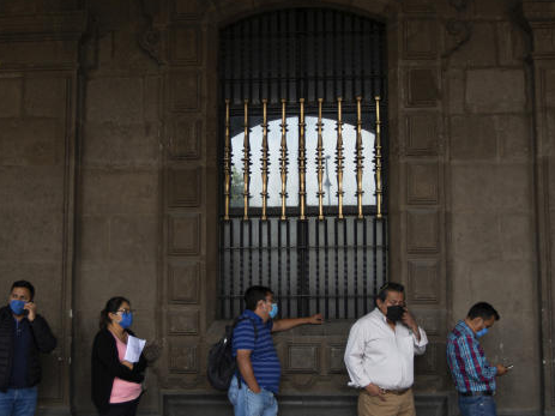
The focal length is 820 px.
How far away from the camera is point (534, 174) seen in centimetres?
767

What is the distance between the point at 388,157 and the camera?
7.97 meters

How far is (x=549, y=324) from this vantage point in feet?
24.3

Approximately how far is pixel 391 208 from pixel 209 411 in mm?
2565

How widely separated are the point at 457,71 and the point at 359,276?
216 centimetres

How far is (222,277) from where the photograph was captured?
8.03 m

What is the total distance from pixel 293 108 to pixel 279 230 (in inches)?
48.6

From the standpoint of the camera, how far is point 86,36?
785 cm

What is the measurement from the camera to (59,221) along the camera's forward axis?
24.8ft

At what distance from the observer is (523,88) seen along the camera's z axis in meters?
7.82

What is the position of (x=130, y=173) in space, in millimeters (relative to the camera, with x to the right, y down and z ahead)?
(-1418, -334, 7768)

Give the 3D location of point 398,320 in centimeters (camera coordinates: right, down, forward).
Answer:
(97, 91, 671)

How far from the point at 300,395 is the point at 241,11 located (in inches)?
147

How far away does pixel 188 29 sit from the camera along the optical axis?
7948 millimetres

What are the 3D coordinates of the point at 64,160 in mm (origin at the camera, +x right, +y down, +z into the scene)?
(-2023, -455, 7621)

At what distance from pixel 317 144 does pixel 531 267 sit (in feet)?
7.54

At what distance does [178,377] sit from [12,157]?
2.60 m

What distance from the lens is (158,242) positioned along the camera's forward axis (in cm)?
769
